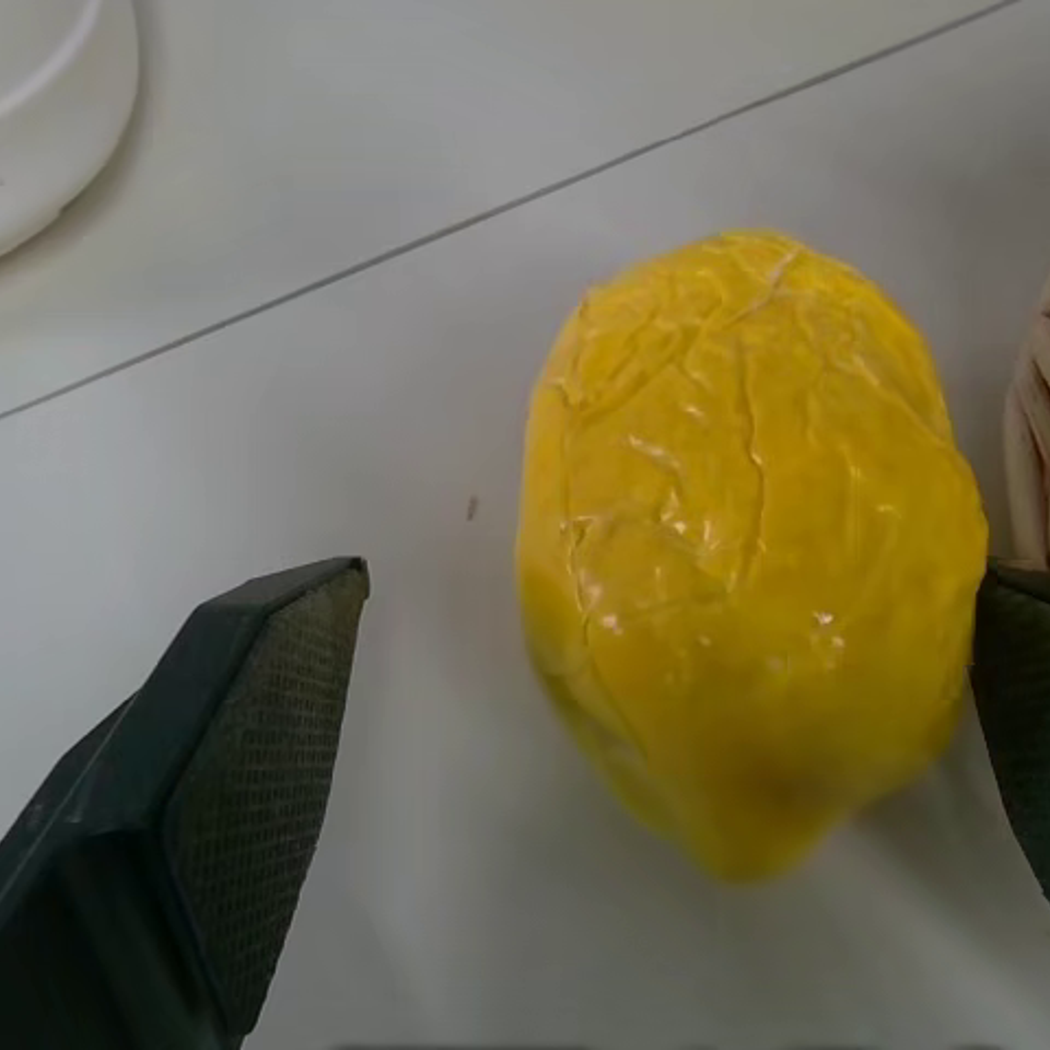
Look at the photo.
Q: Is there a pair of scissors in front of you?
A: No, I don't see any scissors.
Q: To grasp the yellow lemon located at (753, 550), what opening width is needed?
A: 4.5 cm wide.
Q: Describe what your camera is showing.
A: A wrinkled, shiny yellow object shaped like a lemon sits on a pale surface between two dark gripper fingers, with part of a white object in the top left corner and a bit of a beige object at the right edge.
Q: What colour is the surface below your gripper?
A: The surface is white or light grey.
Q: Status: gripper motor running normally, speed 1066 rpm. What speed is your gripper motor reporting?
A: The gripper motor is reporting a speed of 1066 rpm.
